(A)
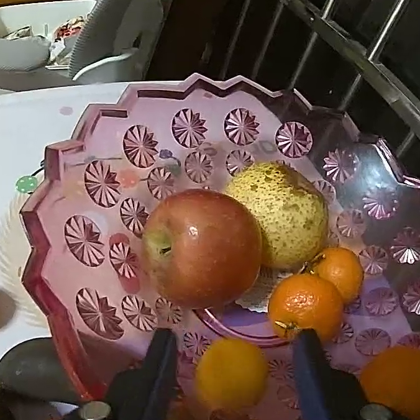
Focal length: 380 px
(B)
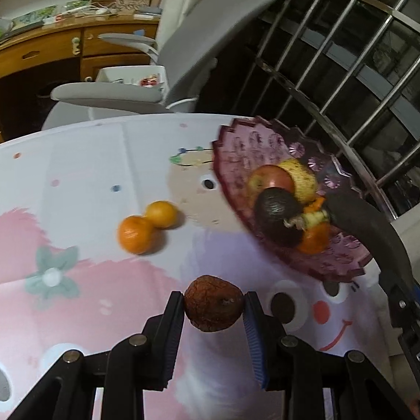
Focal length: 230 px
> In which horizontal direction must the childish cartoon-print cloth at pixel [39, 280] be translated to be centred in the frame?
right
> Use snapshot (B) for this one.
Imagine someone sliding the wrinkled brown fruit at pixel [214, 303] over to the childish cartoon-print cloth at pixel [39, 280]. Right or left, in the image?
left
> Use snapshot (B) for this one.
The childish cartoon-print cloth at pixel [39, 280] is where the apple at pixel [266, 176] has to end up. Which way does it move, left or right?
left
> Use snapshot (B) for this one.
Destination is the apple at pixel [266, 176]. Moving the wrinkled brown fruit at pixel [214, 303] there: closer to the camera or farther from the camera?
farther
